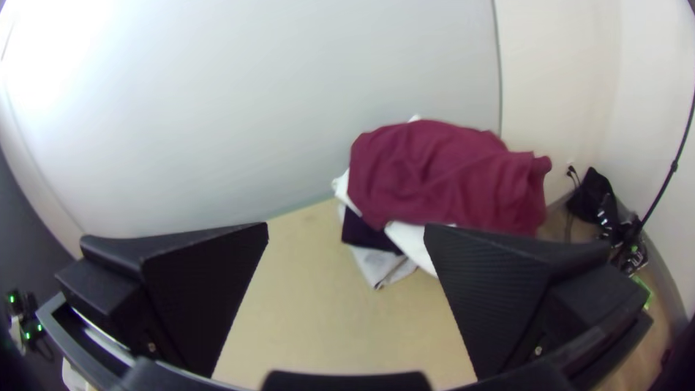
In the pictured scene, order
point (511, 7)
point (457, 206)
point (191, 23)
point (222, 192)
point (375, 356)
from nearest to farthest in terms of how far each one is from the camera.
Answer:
1. point (457, 206)
2. point (375, 356)
3. point (191, 23)
4. point (511, 7)
5. point (222, 192)

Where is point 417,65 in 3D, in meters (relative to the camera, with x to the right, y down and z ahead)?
(0.170, -0.309, 0.530)

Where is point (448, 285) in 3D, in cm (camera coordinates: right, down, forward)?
(3.8, 3.6, 8.7)

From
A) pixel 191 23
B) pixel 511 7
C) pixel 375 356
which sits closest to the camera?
pixel 375 356

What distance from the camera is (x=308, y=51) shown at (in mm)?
476

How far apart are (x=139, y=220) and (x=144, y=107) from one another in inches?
19.18

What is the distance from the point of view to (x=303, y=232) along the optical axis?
0.542m

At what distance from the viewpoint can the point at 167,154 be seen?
57.4 centimetres

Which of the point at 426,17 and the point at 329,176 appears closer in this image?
the point at 426,17

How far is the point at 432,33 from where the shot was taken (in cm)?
47.6

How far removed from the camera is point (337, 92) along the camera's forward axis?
0.551 meters

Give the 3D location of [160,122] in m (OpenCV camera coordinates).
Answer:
(-0.497, -0.175, 0.509)

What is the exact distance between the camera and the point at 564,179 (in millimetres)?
954

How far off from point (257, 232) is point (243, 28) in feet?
1.696

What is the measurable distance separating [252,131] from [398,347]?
0.561 meters

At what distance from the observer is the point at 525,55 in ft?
1.687

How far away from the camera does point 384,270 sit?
1.311ft

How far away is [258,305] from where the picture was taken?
17.17 inches

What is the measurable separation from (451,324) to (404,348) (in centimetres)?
7.7

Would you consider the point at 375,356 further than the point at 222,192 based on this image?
No

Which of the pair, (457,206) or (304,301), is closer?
(457,206)

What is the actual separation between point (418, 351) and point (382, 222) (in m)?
0.204

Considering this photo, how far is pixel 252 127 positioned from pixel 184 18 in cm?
32.6
